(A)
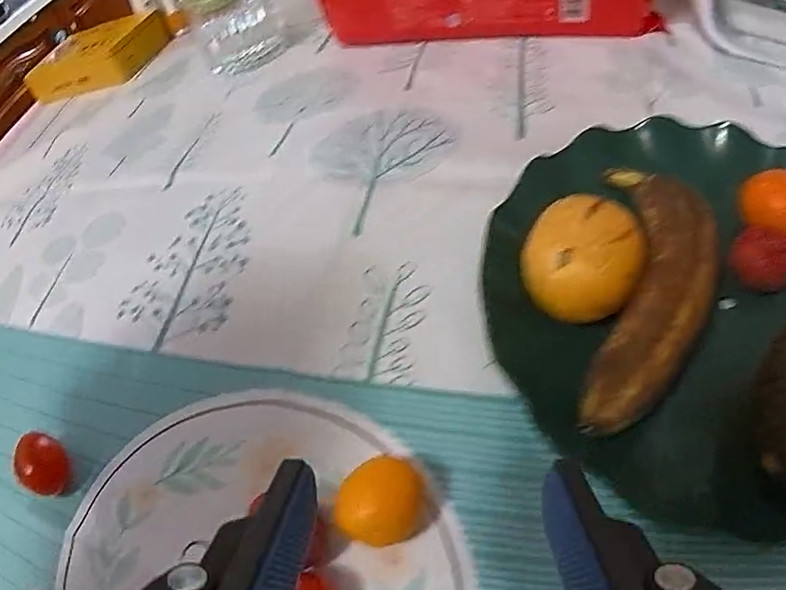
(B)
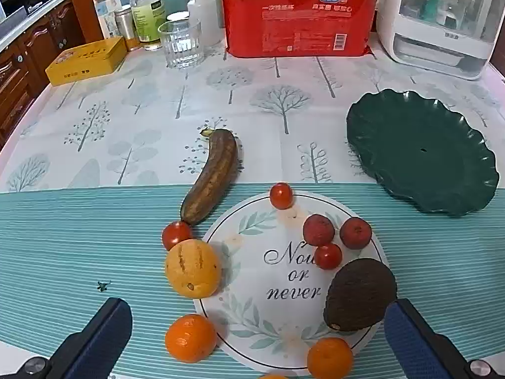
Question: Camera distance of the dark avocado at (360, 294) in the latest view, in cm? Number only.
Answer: 24.3

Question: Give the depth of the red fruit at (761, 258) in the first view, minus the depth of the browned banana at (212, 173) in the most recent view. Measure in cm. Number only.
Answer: -11.6

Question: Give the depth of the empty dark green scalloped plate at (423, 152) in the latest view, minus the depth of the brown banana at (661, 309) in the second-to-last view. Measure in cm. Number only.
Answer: 17.8

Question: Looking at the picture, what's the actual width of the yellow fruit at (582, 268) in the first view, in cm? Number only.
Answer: 5.1

